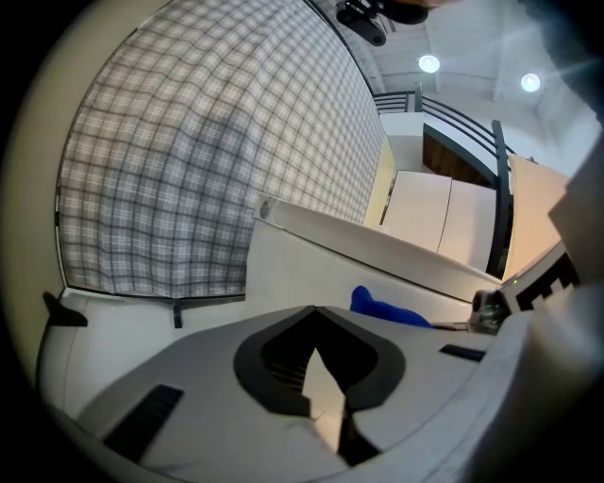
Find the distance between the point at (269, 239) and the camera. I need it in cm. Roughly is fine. 35
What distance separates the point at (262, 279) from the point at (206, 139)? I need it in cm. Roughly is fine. 47
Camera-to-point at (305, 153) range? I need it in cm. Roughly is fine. 63
